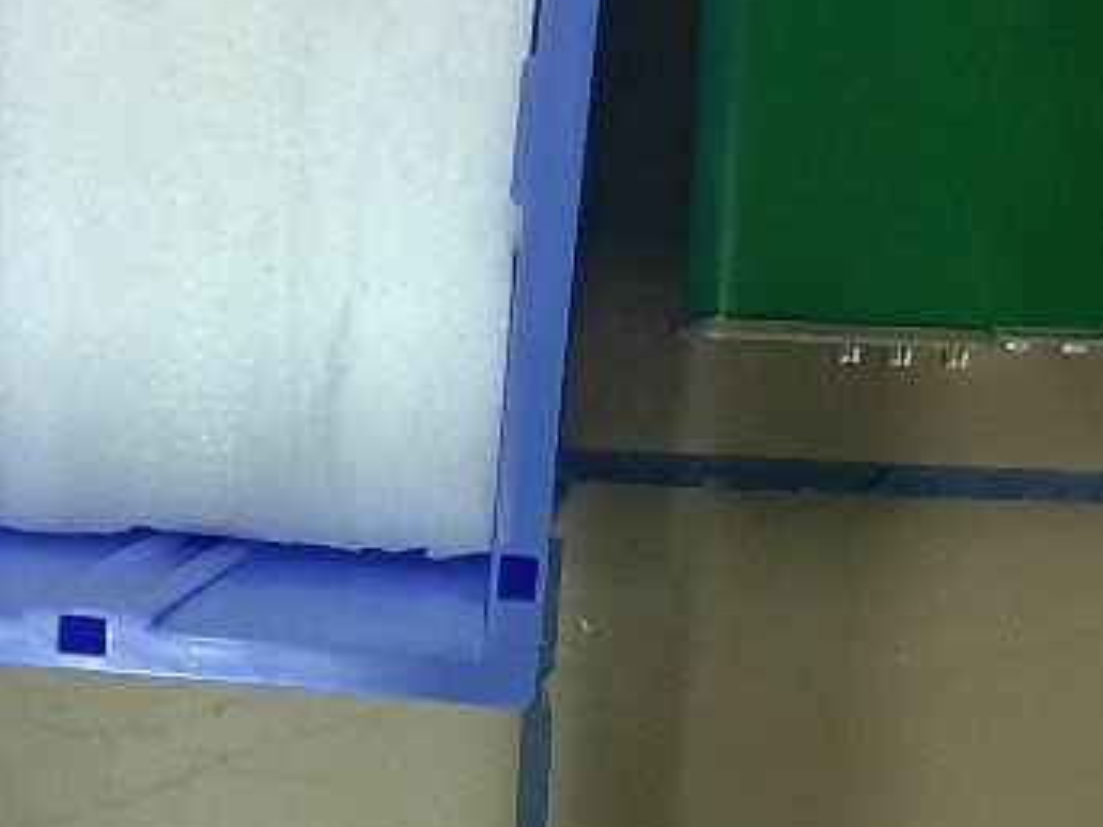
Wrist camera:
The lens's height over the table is forty-six centimetres.
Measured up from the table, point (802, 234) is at seven centimetres.
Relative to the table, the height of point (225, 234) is four centimetres.
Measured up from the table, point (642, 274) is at zero centimetres.
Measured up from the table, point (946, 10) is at seven centimetres.
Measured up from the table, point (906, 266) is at seven centimetres.
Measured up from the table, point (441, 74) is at four centimetres.
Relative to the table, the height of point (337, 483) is three centimetres.
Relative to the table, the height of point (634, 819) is zero centimetres.
